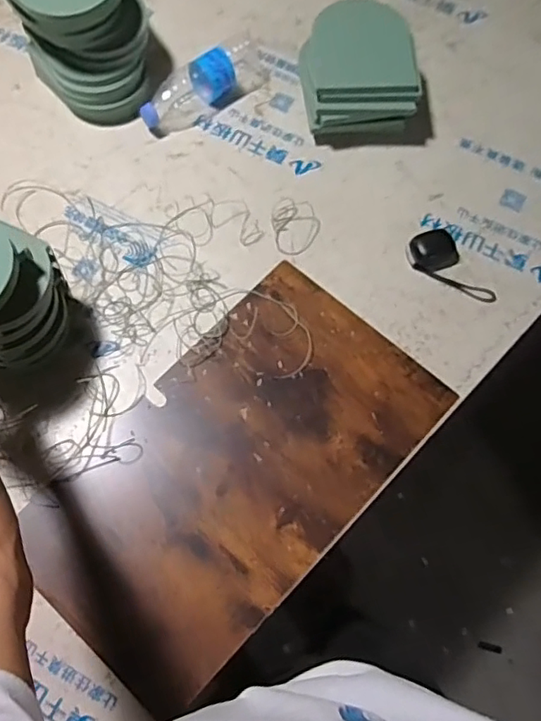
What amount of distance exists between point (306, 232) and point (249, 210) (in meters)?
0.094

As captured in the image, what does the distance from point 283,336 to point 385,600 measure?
98.1 centimetres

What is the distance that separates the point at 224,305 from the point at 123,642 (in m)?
0.481

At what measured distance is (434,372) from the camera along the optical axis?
2.715ft

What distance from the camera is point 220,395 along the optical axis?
0.777m

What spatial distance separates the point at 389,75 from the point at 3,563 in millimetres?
852

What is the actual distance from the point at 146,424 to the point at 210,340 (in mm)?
153

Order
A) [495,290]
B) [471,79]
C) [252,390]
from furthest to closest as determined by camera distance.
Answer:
[471,79] > [495,290] > [252,390]

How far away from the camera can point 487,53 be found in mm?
1061

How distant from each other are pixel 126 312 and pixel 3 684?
0.608 m

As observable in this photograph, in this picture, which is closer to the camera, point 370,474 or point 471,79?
point 370,474

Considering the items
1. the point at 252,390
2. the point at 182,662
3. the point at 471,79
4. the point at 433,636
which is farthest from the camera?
the point at 433,636

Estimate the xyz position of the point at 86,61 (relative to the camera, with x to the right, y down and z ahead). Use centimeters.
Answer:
(-27.5, -43.6, 87.1)

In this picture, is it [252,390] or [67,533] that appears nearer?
[67,533]

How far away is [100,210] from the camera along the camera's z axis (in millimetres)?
885

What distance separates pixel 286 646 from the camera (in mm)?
1349

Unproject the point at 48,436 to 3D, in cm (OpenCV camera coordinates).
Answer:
(-30.4, 10.4, 73.5)

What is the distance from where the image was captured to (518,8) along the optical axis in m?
1.112

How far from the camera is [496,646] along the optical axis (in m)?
1.445

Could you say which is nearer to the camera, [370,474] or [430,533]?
[370,474]

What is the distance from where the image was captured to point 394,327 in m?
0.850

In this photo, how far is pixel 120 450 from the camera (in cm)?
73.5

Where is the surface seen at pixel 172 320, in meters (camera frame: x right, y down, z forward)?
(-0.143, -0.055, 0.818)
